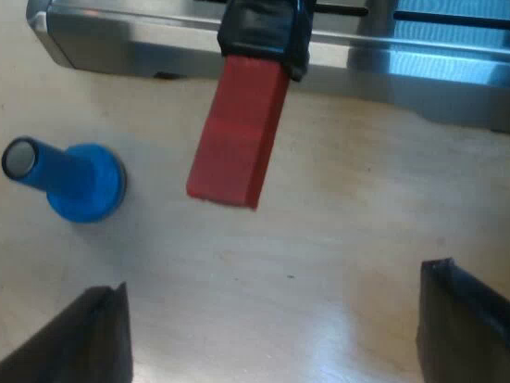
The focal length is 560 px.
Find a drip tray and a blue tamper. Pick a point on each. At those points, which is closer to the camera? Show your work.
Drip tray: pixel (420, 47), depth ≈ 27.7 cm
Blue tamper: pixel (73, 177), depth ≈ 33.6 cm
Compare the depths: 27.7 < 33.6
Closer to the camera: drip tray
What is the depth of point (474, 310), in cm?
9.0
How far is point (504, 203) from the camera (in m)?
0.304
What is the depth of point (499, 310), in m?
0.089
